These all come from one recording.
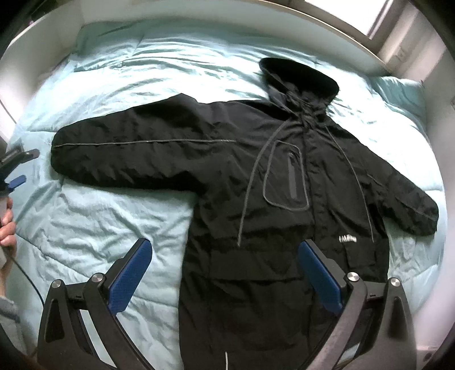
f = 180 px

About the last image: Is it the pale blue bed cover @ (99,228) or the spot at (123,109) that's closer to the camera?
pale blue bed cover @ (99,228)
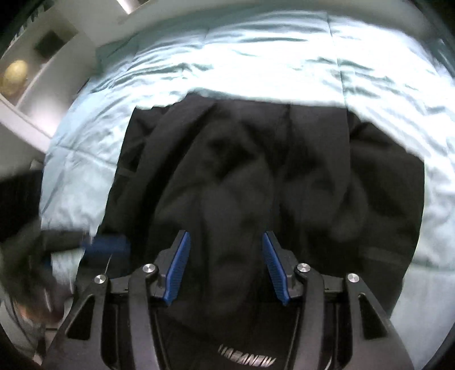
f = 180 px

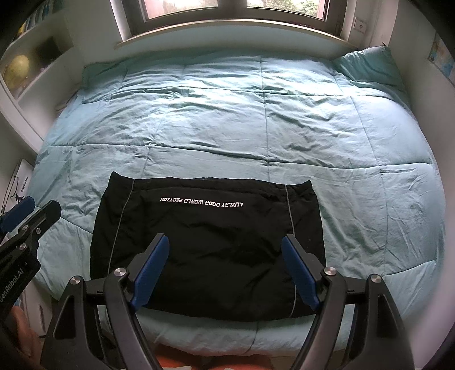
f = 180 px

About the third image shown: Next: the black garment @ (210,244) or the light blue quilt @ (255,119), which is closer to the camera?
black garment
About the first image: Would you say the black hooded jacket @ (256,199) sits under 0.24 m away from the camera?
no
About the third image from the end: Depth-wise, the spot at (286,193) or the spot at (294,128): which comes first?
spot at (286,193)
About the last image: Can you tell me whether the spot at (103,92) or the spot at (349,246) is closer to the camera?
spot at (349,246)
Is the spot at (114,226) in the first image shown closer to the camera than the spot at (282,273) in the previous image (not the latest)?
no
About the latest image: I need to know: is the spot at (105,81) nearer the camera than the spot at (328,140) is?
no
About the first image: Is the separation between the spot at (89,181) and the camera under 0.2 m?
no
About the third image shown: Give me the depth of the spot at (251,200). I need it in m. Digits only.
0.357
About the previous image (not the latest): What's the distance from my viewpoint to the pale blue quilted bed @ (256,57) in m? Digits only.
0.313
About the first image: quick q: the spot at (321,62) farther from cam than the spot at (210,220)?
yes
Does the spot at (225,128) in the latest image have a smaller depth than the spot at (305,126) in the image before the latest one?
no
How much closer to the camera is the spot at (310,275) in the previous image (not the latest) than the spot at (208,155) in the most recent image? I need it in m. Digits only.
0.450
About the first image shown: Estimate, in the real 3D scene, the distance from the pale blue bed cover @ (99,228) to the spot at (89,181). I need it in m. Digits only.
0.104
